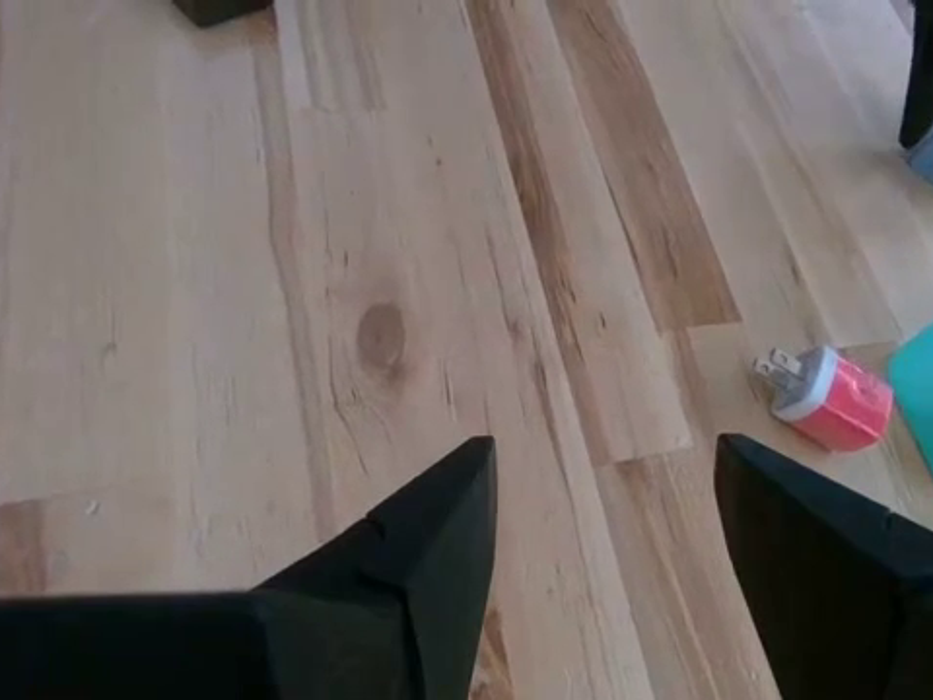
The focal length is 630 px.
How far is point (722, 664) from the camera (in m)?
0.21
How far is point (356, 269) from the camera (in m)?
0.23
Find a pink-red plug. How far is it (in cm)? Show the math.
Position in the image: (832, 397)
Edges: (769, 359), (885, 436)
Apparent size = sqrt((885 - 769)**2 + (436 - 359)**2) = 139 px
Actual size ~ 5.2 cm
Depth = focal length * actual size / apparent size = 630 * 5.2 / 139 = 23.6 cm
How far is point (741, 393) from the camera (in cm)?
26.1
